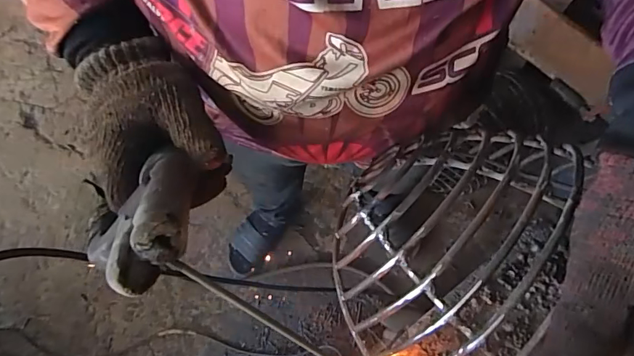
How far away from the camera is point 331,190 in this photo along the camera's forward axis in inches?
49.50

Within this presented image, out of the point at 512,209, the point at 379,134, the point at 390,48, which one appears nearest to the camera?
the point at 390,48

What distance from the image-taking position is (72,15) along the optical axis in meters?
0.31

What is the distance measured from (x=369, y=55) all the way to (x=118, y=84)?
168 millimetres

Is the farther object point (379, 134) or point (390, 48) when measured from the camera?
point (379, 134)

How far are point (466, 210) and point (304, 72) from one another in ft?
3.45

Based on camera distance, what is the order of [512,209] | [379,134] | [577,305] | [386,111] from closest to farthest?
[577,305] < [386,111] < [379,134] < [512,209]

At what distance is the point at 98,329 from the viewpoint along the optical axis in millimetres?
1165

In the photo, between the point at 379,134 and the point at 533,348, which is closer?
the point at 533,348

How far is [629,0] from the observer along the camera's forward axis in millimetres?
247

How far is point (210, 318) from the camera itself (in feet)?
3.82

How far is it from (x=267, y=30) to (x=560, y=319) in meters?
0.21

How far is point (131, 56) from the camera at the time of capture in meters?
0.32

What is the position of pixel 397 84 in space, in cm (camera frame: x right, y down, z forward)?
(4.8, -5.6, 27.9)

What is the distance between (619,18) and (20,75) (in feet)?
5.13

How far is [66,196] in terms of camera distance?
1.27 meters

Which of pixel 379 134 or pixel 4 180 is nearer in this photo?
pixel 379 134

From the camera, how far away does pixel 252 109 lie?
31.2 cm

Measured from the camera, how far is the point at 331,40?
0.25m

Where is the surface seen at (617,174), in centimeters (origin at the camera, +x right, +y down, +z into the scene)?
(13.8, -0.1, 21.0)

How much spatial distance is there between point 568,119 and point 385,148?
1056mm

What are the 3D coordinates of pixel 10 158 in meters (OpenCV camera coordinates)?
(-0.879, -0.052, 1.295)

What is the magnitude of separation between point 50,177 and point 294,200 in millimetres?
721
